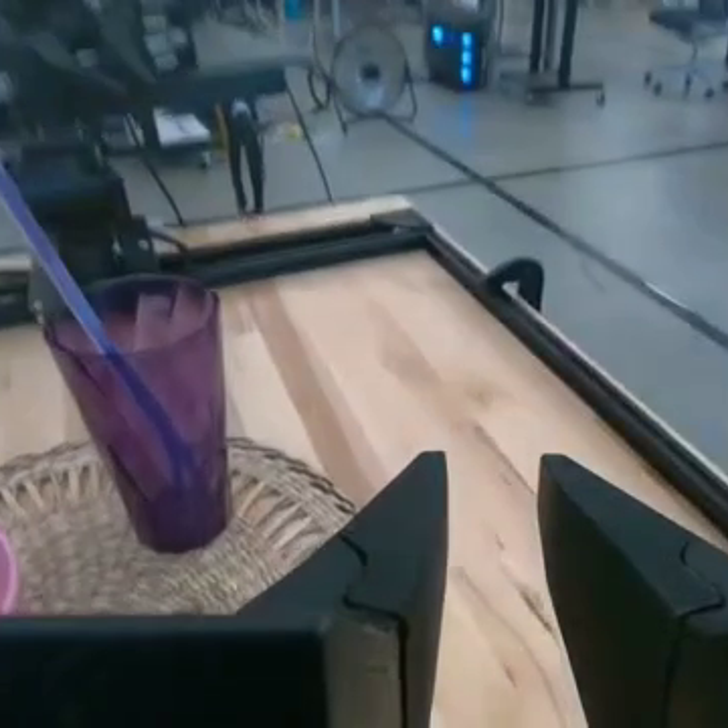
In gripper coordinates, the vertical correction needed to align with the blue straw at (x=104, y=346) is 4.4 centimeters down.
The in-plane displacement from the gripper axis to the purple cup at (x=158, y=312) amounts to 17.3 centimeters to the left and 4.8 centimeters down.
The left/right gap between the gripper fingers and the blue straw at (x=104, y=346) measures 16.9 centimeters to the left.
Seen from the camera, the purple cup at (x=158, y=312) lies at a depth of 38.4 centimeters.
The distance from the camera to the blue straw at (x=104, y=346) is 31.3 centimeters.
